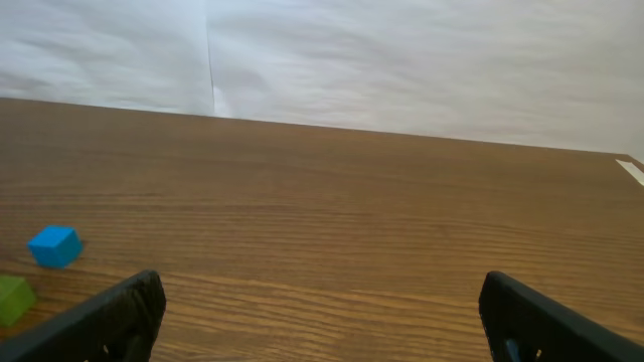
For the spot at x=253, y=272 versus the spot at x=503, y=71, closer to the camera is the spot at x=253, y=272.
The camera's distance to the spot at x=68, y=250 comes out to 12.2 inches.
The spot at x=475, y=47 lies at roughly 20.9 inches from the camera.
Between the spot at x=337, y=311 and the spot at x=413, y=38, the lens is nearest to the spot at x=337, y=311.
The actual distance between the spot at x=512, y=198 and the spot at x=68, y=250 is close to 21.1 inches.
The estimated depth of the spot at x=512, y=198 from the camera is 18.3 inches.
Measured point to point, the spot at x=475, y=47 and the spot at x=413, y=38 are 4.0 inches apart.
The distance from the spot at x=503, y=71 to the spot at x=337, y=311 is 19.4 inches.
